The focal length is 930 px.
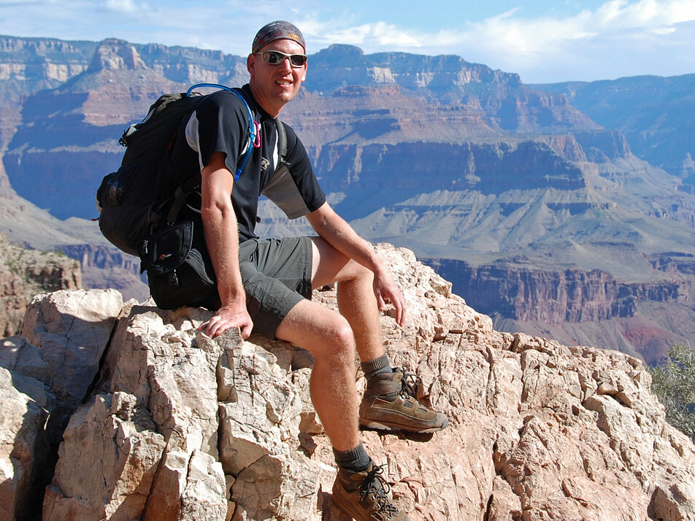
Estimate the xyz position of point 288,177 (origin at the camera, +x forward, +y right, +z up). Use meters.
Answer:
(6.77, -0.41, 0.59)

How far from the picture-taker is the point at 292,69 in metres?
6.44

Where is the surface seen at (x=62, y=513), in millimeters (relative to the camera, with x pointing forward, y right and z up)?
(5724, -1633, -1466)

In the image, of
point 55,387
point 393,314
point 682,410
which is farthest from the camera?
point 682,410

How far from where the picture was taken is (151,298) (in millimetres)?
6820

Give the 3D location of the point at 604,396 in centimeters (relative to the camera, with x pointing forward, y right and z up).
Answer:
(849, 239, -127)

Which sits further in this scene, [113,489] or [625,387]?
[625,387]

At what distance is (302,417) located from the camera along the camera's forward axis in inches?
270

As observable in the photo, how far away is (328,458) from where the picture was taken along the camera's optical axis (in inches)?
272

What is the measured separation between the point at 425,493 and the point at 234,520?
171 cm

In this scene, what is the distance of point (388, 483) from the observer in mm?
6901

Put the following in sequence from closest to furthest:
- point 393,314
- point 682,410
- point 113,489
point 113,489, point 393,314, point 682,410

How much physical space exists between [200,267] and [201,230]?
0.24 meters

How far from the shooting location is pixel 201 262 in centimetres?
609

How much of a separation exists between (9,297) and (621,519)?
46.8 m

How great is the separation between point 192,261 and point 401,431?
86.7 inches

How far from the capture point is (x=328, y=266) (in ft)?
22.3

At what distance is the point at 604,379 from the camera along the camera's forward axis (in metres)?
8.76

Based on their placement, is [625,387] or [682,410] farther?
[682,410]

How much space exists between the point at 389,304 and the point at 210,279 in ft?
5.69

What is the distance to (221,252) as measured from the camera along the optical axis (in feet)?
19.3

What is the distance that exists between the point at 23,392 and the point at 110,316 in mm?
995
